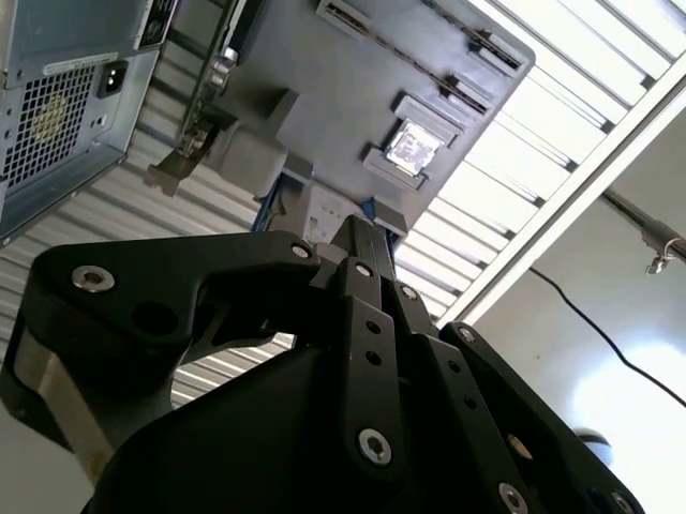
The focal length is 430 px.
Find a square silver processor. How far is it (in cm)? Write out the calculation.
Location: (413, 149)
Edge pixels: (400, 168), (425, 129)
Size in the image = √((425 − 400)² + (168 − 129)²) = 46 px
Real size ≈ 3.6 cm
Distance = focal length × real size ÷ size in the image = 430 × 3.6 ÷ 46 = 33.7 cm
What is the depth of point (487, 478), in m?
0.064
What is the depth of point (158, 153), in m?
0.363
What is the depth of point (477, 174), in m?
0.369
